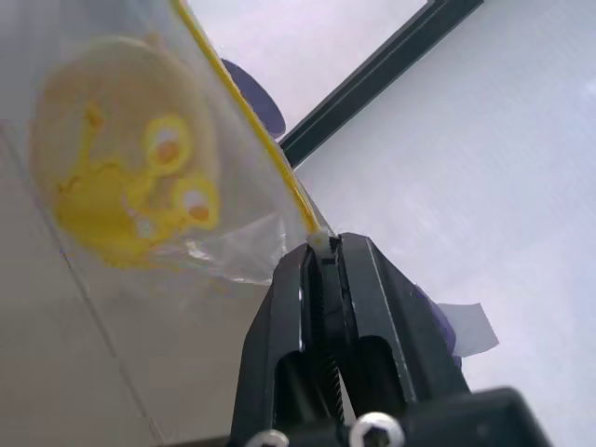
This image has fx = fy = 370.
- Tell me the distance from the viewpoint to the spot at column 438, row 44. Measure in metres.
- 0.738 metres.
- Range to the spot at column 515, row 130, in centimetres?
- Approximately 68.1 centimetres.
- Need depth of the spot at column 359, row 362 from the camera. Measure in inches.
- Roughly 2.5 inches from the viewpoint.
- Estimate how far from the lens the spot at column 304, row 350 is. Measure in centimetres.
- Looks like 6.4 centimetres.
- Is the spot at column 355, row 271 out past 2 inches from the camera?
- Yes.
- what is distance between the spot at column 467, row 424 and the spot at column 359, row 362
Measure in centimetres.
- Roughly 2.2 centimetres in a straight line.
